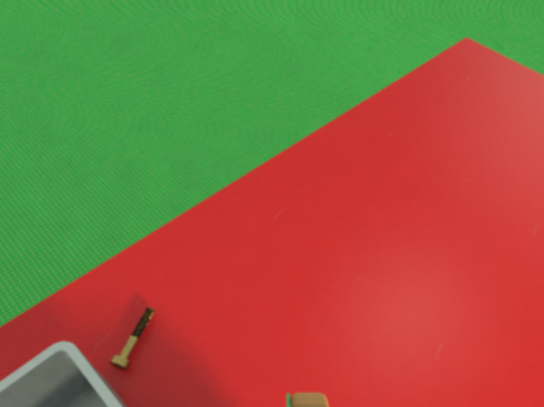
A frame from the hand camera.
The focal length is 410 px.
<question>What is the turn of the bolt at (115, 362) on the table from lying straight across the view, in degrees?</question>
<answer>71 deg</answer>
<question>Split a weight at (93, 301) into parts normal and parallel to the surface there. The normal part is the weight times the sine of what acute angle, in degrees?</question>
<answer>90 deg</answer>
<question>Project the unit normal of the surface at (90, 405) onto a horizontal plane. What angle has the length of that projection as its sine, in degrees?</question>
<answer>0 deg</answer>
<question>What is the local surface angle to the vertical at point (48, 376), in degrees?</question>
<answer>0 deg</answer>
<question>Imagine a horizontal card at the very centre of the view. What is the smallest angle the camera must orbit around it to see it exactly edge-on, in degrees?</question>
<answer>50 deg</answer>
